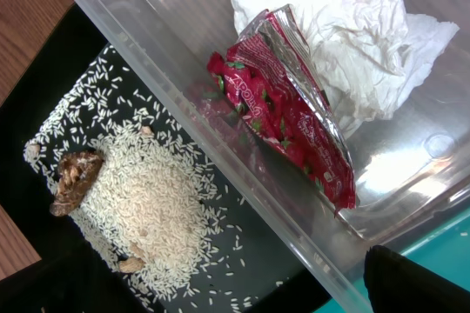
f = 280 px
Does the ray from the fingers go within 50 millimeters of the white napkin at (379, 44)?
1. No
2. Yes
1.
